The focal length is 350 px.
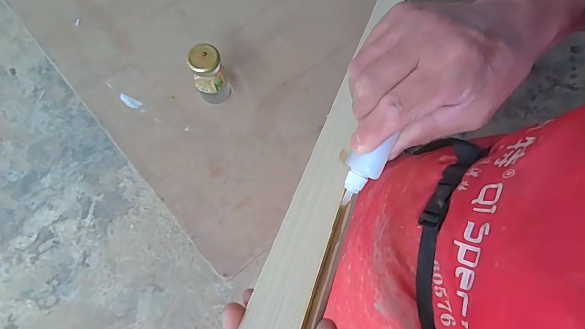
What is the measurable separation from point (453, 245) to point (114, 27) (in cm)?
83.2

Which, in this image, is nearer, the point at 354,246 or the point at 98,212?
the point at 354,246

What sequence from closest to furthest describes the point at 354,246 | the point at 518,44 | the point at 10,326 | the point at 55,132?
the point at 518,44 → the point at 354,246 → the point at 10,326 → the point at 55,132

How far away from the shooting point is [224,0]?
2.700ft

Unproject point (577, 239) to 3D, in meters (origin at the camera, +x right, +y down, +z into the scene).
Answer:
(0.173, 0.046, 0.211)

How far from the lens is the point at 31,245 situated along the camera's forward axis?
144.8 cm

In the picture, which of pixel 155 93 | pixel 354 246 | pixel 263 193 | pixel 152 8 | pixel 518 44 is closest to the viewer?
pixel 518 44

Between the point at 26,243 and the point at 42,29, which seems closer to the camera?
the point at 42,29

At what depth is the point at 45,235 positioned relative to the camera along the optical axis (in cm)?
145.9

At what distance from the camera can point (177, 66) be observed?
0.758 metres

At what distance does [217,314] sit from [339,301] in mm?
901

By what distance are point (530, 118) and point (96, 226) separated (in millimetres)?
2045

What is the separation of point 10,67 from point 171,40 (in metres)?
1.519

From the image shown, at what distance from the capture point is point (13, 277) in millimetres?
1410

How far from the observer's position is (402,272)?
38.7 centimetres

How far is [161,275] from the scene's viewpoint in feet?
4.544

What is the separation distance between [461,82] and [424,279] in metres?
0.229

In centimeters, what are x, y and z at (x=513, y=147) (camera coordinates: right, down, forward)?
(20.0, -1.5, 31.3)

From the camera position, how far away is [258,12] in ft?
2.671

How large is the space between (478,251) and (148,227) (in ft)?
4.627

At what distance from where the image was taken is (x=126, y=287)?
1.381 m

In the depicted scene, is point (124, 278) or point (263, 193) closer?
point (263, 193)

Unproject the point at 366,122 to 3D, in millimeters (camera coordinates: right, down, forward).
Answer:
(51, -29, 239)
